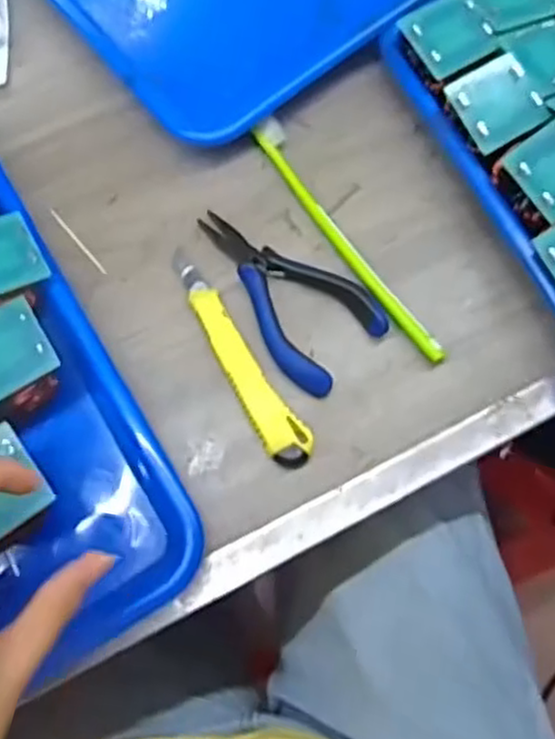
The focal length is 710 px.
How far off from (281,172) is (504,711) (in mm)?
348

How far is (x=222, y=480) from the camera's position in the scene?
0.388m

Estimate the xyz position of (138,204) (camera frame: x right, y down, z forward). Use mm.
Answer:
(-87, -104, 434)

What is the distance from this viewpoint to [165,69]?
18.23 inches

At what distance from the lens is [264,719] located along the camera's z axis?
0.475 metres

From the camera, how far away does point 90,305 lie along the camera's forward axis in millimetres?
411

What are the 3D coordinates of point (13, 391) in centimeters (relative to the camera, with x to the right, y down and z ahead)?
(-13.2, 1.0, 35.1)

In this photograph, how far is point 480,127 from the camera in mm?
399

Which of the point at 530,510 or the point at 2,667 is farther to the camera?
the point at 530,510

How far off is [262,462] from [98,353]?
106mm

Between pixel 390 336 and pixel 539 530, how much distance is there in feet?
1.242

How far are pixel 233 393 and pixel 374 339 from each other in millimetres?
87

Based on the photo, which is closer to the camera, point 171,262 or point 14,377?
point 14,377

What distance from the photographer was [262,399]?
39.2 centimetres

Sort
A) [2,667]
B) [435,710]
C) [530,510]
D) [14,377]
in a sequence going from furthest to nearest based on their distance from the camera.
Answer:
1. [530,510]
2. [435,710]
3. [14,377]
4. [2,667]

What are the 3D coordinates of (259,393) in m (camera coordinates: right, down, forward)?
(-0.010, 0.012, 0.394)

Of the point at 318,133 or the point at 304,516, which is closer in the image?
the point at 304,516

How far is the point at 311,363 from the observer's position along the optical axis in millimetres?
399

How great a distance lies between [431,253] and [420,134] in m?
0.085

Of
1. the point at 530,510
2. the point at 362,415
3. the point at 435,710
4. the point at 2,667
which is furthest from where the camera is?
the point at 530,510

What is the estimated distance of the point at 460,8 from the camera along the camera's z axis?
1.375 feet

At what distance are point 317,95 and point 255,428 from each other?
226 millimetres

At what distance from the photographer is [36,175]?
439 mm
